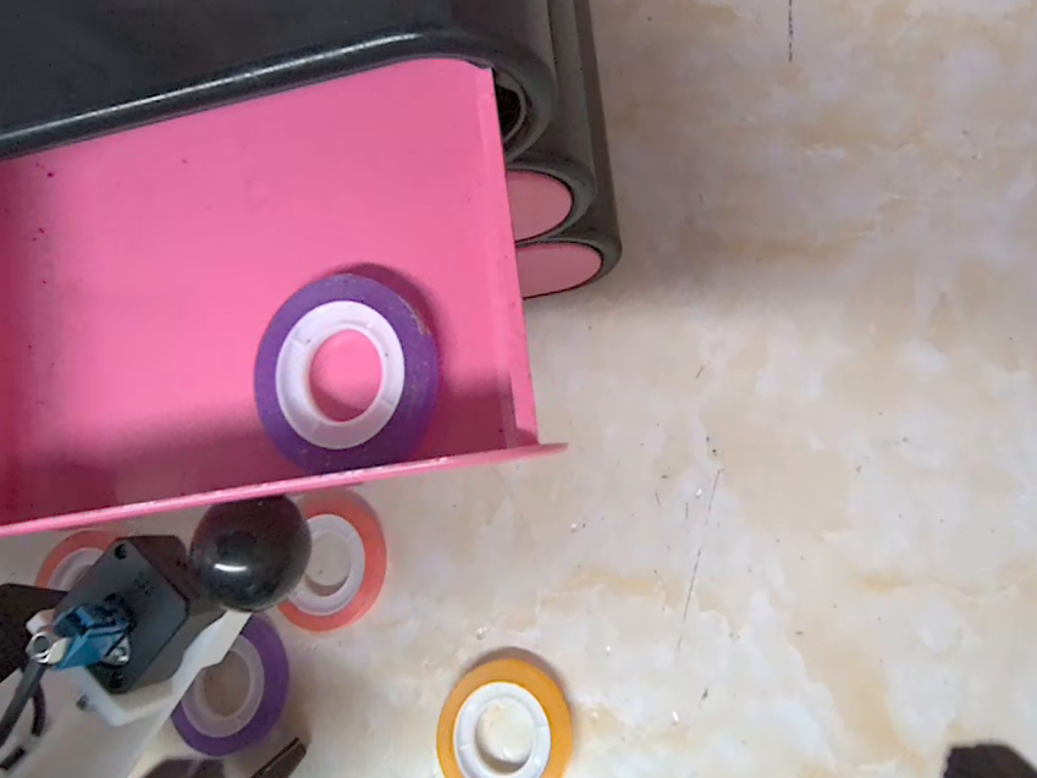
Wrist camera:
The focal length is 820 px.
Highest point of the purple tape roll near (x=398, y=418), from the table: 13.6 cm.
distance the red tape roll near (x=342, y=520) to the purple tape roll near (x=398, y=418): 14.8 cm.
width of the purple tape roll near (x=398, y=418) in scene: 5.6 cm.
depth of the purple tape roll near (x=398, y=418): 23.5 cm.
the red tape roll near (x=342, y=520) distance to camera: 36.3 cm.
